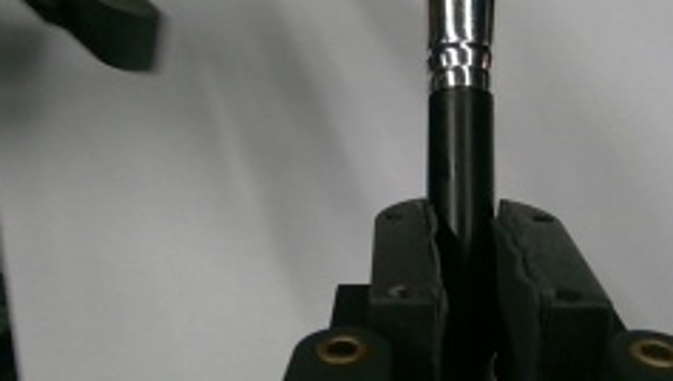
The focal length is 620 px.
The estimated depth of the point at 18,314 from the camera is 9.6 inches.
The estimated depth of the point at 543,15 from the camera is 10.4 inches.
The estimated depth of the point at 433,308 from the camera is 2.9 inches.
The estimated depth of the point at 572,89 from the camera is 9.5 inches.
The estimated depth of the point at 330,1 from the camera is 11.5 inches.
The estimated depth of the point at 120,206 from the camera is 10.2 inches.
